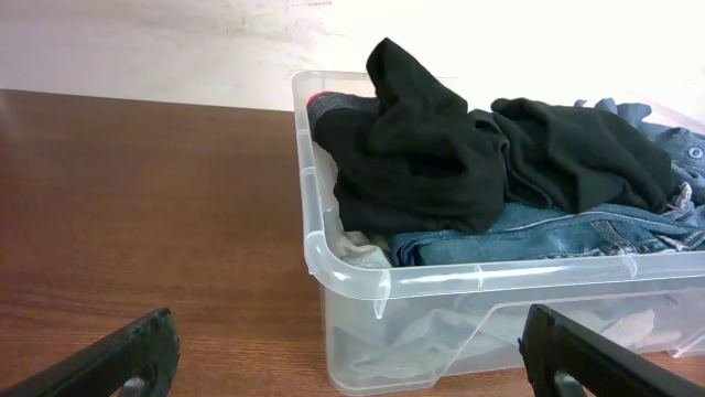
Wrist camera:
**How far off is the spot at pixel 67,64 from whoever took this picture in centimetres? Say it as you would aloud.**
fifty-five centimetres

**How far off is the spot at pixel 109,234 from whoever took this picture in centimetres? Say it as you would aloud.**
thirty-four centimetres

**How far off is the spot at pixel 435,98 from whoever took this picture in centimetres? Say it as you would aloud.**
twenty-six centimetres

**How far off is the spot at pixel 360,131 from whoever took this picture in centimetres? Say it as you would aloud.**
twenty-six centimetres

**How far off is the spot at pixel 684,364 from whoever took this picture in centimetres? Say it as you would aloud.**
twenty-eight centimetres

